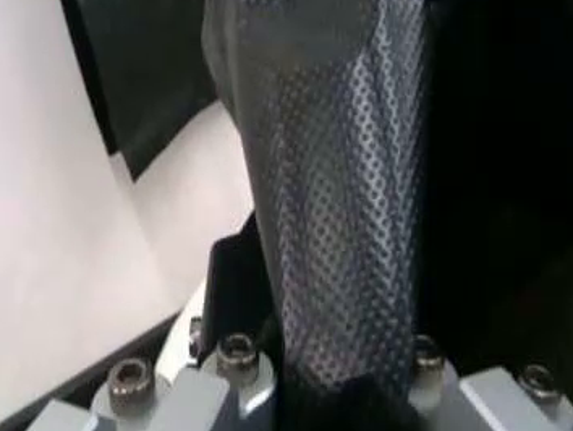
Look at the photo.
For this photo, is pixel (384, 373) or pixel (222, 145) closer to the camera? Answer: Pixel (384, 373) is nearer.
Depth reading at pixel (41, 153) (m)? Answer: Its depth is about 0.383 m.
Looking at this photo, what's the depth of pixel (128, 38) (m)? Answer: Close to 0.349 m.
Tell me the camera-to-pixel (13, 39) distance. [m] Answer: Somewhere near 0.346 m.
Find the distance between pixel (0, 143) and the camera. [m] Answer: About 0.364 m from the camera.
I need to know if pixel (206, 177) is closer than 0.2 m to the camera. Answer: nope
